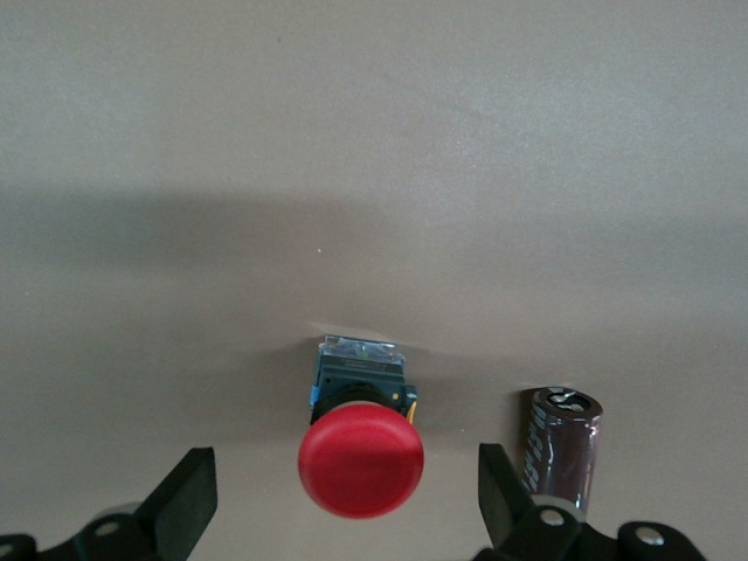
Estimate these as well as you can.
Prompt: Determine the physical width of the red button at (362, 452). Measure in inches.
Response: Maybe 1.5 in.

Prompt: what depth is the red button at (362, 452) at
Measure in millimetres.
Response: About 133 mm.

